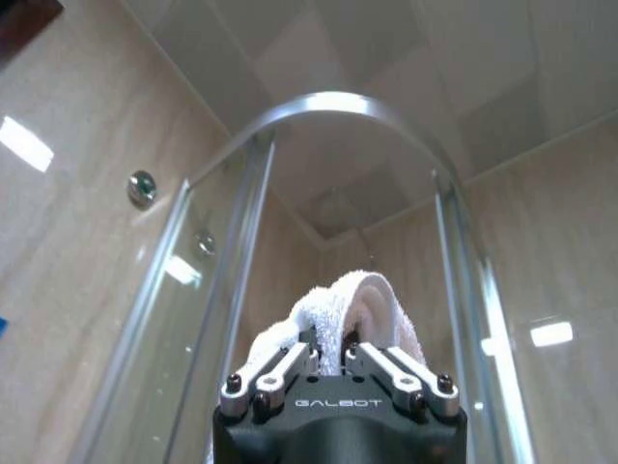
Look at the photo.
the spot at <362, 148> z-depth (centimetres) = 139.5
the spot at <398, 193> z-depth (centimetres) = 151.8
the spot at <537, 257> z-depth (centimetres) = 115.1
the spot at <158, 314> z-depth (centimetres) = 95.7
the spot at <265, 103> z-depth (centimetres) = 134.8
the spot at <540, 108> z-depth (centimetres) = 122.1
